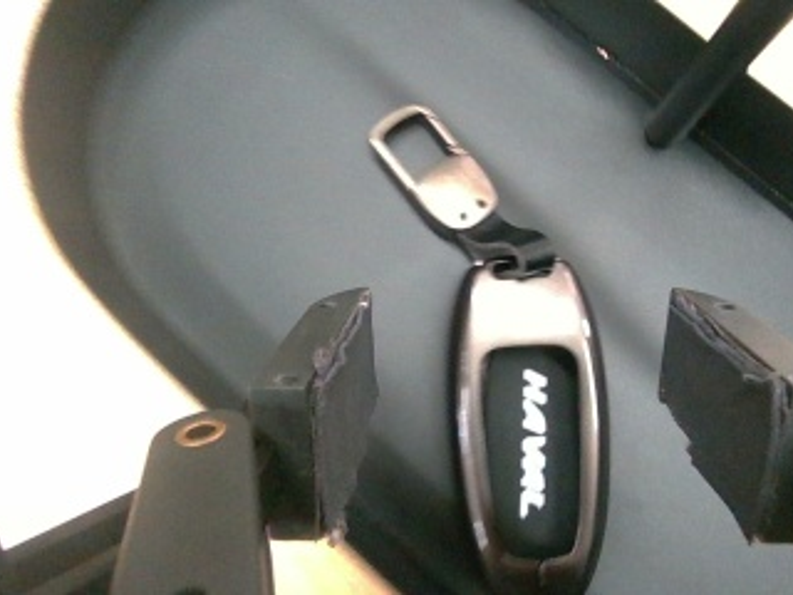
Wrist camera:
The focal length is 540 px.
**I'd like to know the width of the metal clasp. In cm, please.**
2.1 centimeters

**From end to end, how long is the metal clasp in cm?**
4.5 centimeters

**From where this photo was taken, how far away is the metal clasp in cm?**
16.1 centimeters

